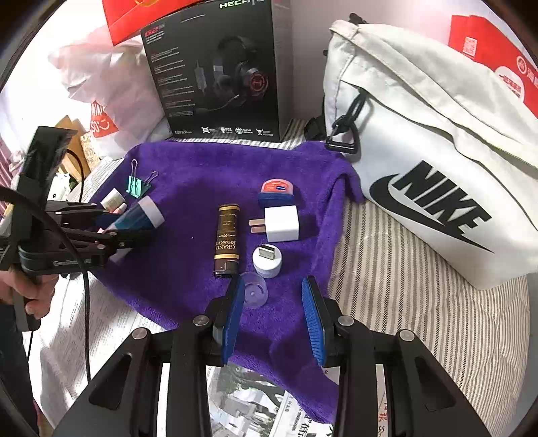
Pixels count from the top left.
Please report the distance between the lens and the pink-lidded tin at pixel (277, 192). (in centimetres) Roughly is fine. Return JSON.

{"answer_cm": 20}

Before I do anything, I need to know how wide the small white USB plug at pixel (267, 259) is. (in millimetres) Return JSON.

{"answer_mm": 23}

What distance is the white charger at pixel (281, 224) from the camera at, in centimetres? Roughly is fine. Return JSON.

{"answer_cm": 18}

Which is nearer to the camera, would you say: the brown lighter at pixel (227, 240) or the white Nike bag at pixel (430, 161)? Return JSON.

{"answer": "white Nike bag"}

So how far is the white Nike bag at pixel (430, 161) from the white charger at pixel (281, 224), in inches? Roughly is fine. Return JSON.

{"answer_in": 5}

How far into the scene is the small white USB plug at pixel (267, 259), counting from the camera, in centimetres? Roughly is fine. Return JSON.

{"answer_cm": 16}

